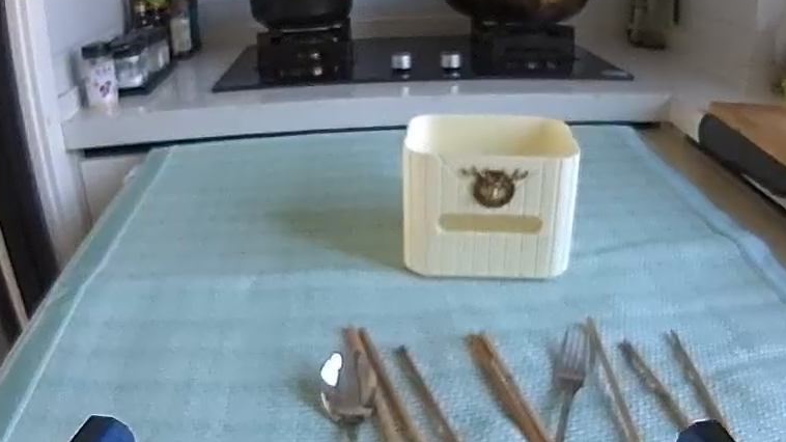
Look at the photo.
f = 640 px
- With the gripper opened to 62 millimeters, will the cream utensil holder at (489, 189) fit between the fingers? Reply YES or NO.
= NO
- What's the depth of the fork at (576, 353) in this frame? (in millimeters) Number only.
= 488
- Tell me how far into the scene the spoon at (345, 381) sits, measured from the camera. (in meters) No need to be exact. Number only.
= 0.45
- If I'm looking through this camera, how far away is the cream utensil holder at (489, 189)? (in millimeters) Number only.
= 558
